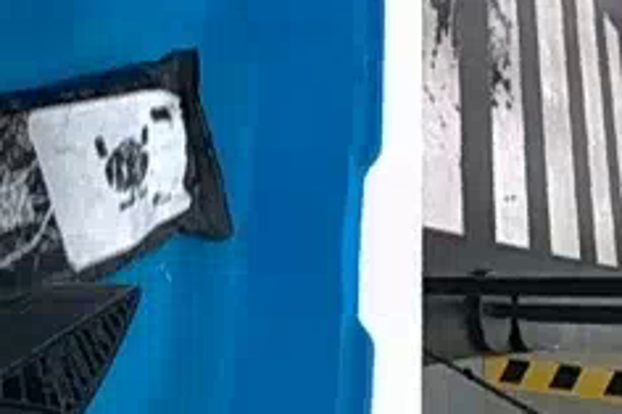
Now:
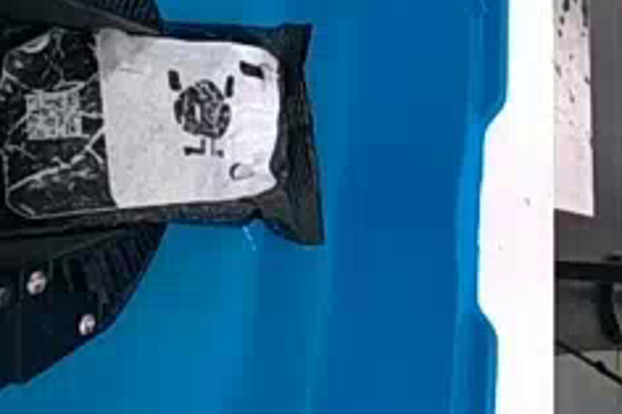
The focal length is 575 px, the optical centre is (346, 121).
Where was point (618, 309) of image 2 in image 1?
[483, 319]
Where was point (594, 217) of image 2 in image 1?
[464, 235]
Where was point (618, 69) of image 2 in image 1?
[483, 98]
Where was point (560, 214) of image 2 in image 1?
[430, 234]
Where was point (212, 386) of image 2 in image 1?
[133, 400]
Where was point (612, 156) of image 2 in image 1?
[479, 178]
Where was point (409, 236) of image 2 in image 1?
[303, 262]
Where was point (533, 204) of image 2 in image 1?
[404, 230]
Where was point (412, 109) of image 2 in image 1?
[305, 156]
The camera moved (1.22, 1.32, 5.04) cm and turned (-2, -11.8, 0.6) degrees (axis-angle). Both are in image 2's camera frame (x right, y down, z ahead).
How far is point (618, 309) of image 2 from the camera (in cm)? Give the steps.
Same point in image 1: (483, 319)
Lens distortion: small
Corrected for the turn = (483, 319) rotated by (2, 11.8, -0.6) degrees = (616, 308)
Parallax in x = 616 - 618 = -2 px, too small to triangulate
Depth by eye ~ 204.9 cm
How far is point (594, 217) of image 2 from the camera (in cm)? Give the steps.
Same point in image 1: (464, 235)
Lens distortion: small
Corrected for the turn = (464, 235) rotated by (2, 11.8, -0.6) degrees = (595, 219)
Parallax in y = 219 - 217 = 2 px, too small to triangulate
Depth by eye ~ 207.8 cm
